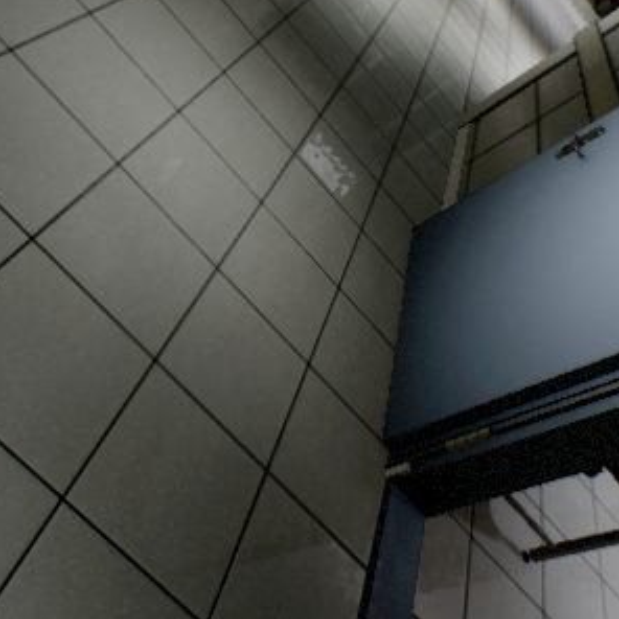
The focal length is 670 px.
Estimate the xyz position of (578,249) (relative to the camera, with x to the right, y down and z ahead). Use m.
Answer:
(0.98, -0.24, 2.55)

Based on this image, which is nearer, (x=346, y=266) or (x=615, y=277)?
(x=615, y=277)

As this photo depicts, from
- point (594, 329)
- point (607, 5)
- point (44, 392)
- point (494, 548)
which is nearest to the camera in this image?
point (44, 392)

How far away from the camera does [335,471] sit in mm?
2394

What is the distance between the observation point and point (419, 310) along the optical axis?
3047 millimetres

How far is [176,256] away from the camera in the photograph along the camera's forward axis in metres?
2.23

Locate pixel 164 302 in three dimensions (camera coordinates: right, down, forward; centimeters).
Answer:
(-47, -3, 210)

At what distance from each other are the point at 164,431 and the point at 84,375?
283 millimetres

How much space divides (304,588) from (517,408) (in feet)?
2.94

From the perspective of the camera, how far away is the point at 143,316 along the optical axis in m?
2.02

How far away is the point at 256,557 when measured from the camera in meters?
1.98

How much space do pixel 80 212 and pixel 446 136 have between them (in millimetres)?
3477

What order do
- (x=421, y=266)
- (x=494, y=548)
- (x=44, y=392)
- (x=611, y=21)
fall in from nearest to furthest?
(x=44, y=392) < (x=494, y=548) < (x=421, y=266) < (x=611, y=21)

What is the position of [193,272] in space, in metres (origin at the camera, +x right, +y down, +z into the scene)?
(-0.41, -0.14, 2.26)

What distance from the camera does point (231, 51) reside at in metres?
3.09

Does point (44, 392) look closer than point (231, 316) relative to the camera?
Yes

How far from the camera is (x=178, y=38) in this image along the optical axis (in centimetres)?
280

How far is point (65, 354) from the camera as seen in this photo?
176 cm

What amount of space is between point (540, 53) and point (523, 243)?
26.3ft

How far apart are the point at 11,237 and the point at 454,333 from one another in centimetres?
172

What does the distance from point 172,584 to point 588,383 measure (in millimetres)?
1369

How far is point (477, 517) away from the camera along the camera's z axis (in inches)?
116

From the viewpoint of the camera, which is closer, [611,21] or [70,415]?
[70,415]
